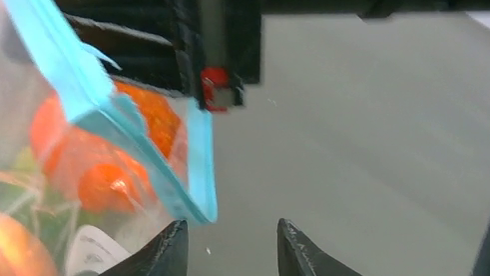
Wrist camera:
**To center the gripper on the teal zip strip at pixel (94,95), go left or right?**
left

